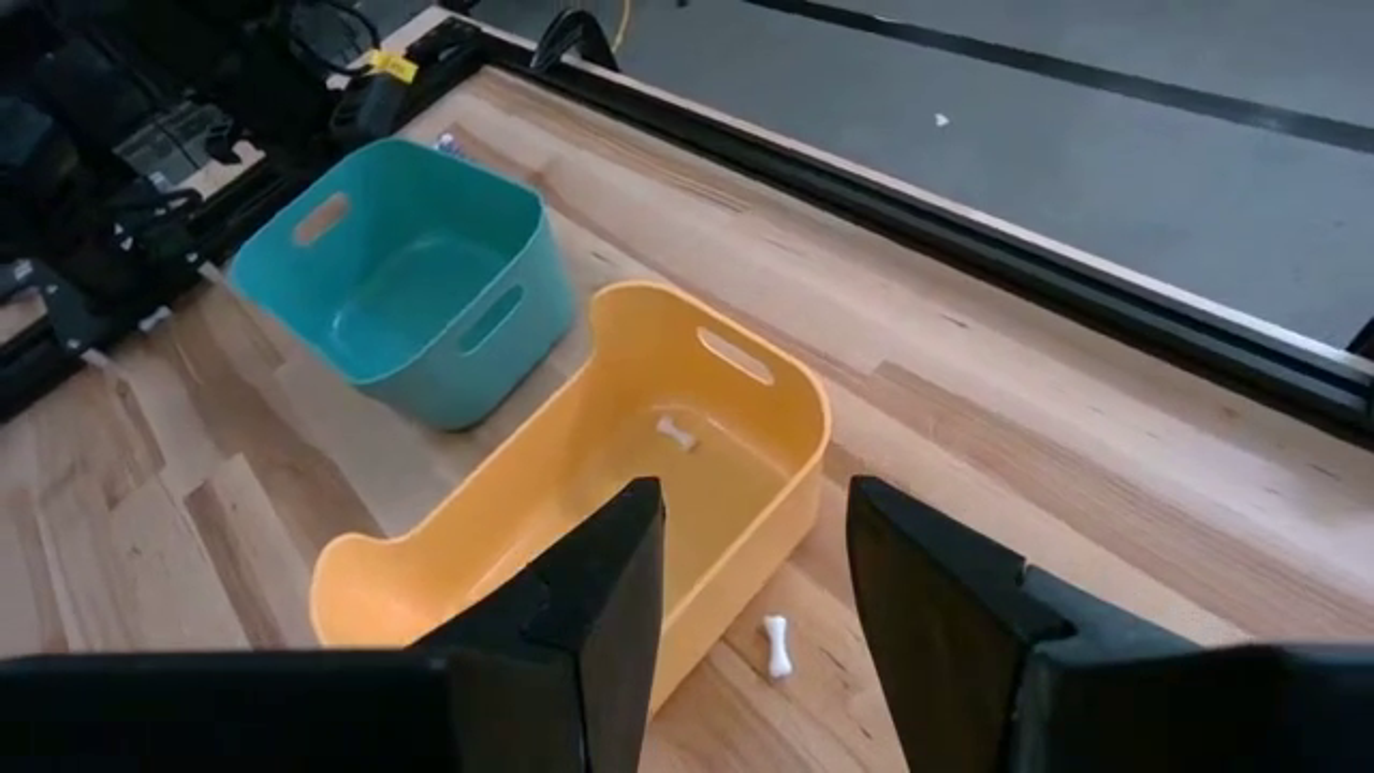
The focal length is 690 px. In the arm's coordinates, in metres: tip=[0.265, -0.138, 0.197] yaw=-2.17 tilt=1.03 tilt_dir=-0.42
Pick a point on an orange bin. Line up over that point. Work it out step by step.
Orange bin: pixel (690, 406)
Where the gripper would land: (879, 740)
Gap right in the image ≈ -0.073 m
Gap up in the image ≈ 0.161 m
Image right, in the arm's axes = (cos(yaw), sin(yaw)) = (cos(-2.17), sin(-2.17)) = (-0.564, -0.826)
Image up, in the arm's axes = (-sin(yaw), cos(yaw)) = (0.826, -0.564)
Move = gap right · image right + gap up · image up = -0.073 · (-0.564, -0.826) + 0.161 · (0.826, -0.564) = (0.174, -0.031) m
Goal = tip + move = (0.265, -0.138) + (0.174, -0.031) = (0.439, -0.169) m
Length of the move = √(0.174² + (-0.031)²) = 0.177 m
Already lined up (within 0.02 m)? 0.177 ≥ 0.02, so no
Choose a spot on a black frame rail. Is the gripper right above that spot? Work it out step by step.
Black frame rail: pixel (1310, 385)
Where the gripper would land: (879, 740)
Gap right in the image ≈ 0.197 m
Gap up in the image ≈ 0.121 m
Image right, in the arm's axes = (cos(yaw), sin(yaw)) = (cos(-2.17), sin(-2.17)) = (-0.564, -0.826)
Image up, in the arm's axes = (-sin(yaw), cos(yaw)) = (0.826, -0.564)
Move = gap right · image right + gap up · image up = 0.197 · (-0.564, -0.826) + 0.121 · (0.826, -0.564) = (-0.011, -0.231) m
Goal = tip + move = (0.265, -0.138) + (-0.011, -0.231) = (0.254, -0.369) m
Length of the move = √((-0.011)² + (-0.231)²) = 0.231 m
Lined up (within 0.02 m)? 0.231 ≥ 0.02, so no
